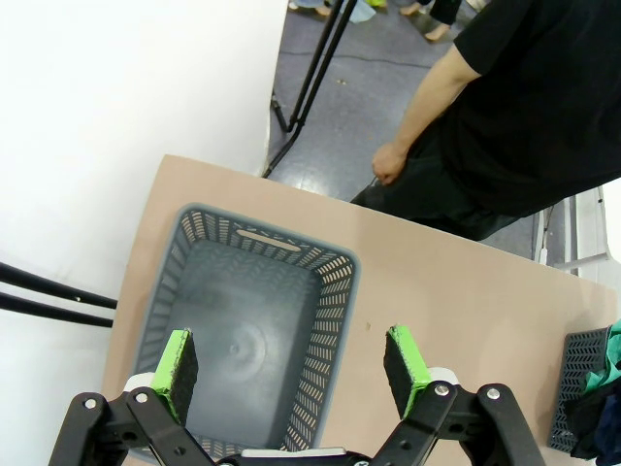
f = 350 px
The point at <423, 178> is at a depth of 72 cm.
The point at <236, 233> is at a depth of 44 cm.
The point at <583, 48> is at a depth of 33 cm.
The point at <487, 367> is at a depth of 57 cm.
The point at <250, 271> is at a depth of 51 cm.
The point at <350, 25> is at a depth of 190 cm.
